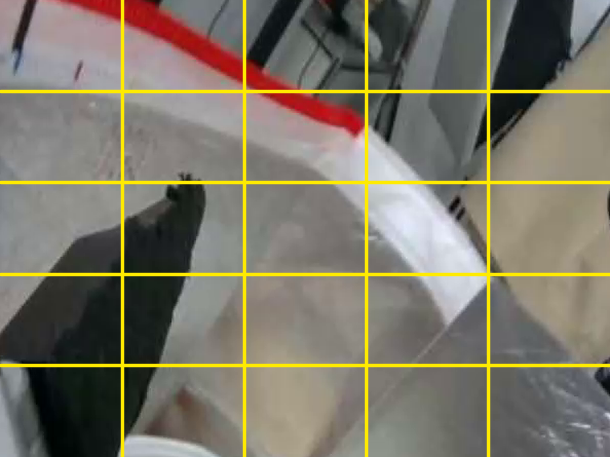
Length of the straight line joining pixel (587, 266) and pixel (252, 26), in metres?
0.91
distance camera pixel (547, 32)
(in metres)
1.36
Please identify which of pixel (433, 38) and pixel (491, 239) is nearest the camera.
pixel (491, 239)
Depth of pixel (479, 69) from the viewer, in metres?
1.36
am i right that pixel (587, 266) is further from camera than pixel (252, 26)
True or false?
false
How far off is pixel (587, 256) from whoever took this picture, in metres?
0.72
